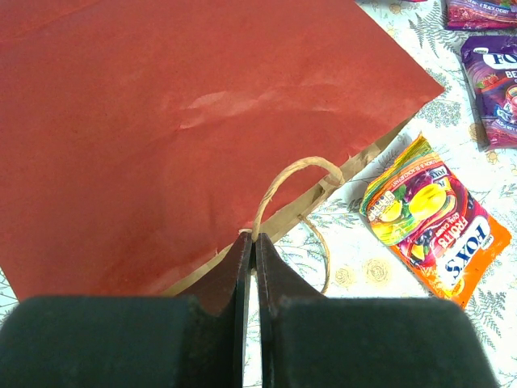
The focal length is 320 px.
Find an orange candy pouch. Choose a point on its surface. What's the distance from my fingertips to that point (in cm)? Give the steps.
Where the fingertips would meet: pixel (252, 238), depth ≈ 14.9 cm
Orange candy pouch: pixel (417, 206), depth ≈ 35.4 cm
Ahead = object depth - fingertip depth = 35.4 - 14.9 = 20.5 cm
Right of the fingertips ≈ 18.2 cm
Down from the fingertips ≈ -1.0 cm
Straight-line distance = √(ahead² + right² + down²) = √(20.5² + 18.2² + (-1.0)²) = 27.4 cm
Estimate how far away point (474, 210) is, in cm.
36.8
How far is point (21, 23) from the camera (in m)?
0.217
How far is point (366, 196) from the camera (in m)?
0.356
